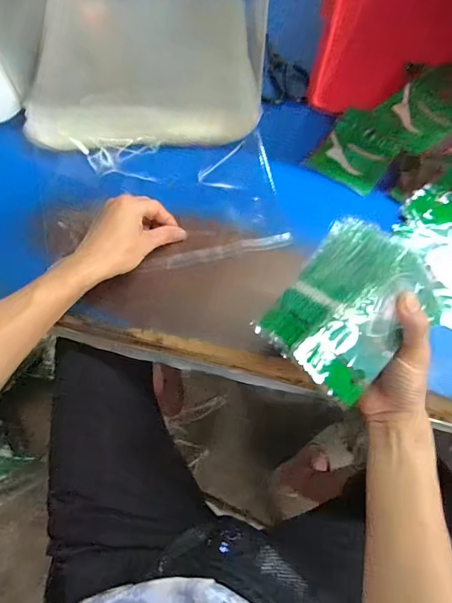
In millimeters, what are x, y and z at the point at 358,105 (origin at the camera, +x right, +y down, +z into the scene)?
(204, -303, 599)

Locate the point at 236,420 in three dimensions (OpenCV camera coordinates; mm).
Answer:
(28, 329, 1073)

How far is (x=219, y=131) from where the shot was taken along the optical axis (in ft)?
1.83

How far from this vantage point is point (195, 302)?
18.09 inches

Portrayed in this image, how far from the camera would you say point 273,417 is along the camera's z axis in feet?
3.46

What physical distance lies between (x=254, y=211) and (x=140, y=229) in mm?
166

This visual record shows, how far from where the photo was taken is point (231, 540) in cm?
48.4

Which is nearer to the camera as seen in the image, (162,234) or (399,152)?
(162,234)

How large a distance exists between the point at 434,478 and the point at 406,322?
0.15 metres

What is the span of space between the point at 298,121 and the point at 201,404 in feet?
2.52

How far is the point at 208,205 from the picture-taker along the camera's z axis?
535mm

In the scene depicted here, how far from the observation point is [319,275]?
35.4 centimetres

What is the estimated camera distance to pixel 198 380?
1081mm

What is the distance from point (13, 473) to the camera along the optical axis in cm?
101.6

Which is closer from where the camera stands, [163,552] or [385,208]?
[163,552]

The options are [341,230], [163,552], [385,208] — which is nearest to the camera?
[341,230]

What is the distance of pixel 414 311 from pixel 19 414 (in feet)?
3.40

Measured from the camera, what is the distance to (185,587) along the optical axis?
1.288 feet

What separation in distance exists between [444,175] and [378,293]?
1.042ft

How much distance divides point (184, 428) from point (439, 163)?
2.834 feet

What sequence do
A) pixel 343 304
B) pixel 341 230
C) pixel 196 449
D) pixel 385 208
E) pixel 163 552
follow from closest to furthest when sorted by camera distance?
1. pixel 343 304
2. pixel 341 230
3. pixel 163 552
4. pixel 385 208
5. pixel 196 449

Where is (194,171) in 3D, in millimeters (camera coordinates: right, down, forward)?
(-45, -182, 544)

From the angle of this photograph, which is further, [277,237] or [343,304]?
[277,237]
